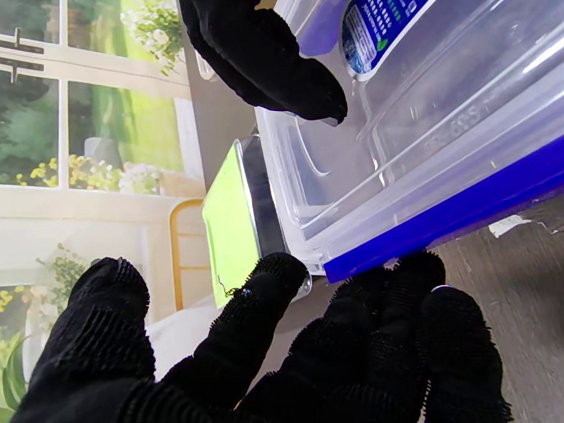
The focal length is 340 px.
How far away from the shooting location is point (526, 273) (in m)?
0.145

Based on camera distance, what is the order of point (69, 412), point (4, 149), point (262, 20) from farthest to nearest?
point (4, 149) > point (262, 20) > point (69, 412)

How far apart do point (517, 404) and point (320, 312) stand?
130 millimetres

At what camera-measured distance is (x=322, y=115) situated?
5.14 inches

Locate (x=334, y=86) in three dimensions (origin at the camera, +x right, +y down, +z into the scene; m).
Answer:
(0.018, -0.045, 0.127)

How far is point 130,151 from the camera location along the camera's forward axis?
50.6 centimetres

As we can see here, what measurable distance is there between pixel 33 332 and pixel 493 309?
41.9cm

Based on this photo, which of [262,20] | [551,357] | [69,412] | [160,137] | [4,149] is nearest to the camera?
[69,412]

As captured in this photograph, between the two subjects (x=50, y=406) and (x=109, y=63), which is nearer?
(x=50, y=406)

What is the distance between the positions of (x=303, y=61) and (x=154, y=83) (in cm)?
56.6

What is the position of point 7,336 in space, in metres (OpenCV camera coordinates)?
(-0.293, 0.134, 0.323)

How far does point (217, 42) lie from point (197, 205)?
44.6 centimetres

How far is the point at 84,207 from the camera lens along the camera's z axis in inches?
16.89

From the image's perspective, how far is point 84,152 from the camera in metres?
0.462

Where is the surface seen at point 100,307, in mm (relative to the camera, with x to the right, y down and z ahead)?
(-45, 24, 78)

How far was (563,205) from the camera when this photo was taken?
13.5 cm

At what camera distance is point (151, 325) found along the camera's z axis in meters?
0.421

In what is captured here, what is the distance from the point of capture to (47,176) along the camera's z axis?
0.417 meters

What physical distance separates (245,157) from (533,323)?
0.673ft

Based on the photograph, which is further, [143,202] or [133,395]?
[143,202]

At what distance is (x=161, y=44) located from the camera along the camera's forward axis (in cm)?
63.5

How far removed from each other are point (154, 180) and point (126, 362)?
47.5 cm
